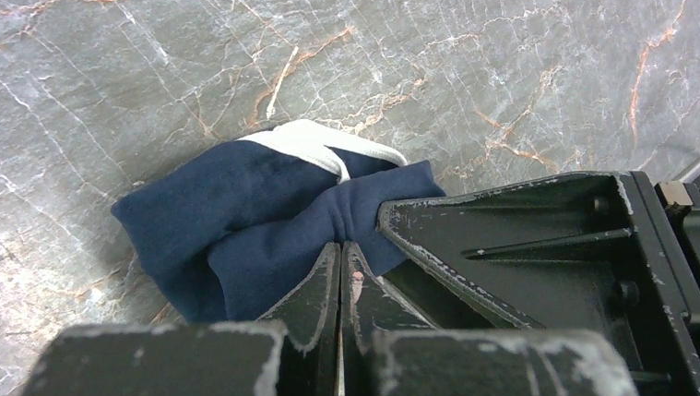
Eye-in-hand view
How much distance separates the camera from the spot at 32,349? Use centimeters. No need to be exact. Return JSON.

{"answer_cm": 12}

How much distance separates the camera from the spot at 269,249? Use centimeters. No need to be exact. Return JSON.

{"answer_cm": 14}

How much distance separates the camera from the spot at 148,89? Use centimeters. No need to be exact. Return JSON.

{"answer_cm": 14}

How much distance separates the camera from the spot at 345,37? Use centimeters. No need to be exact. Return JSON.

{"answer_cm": 18}

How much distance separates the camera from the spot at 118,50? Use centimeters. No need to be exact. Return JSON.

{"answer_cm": 13}

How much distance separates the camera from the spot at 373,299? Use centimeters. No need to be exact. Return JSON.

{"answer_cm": 9}

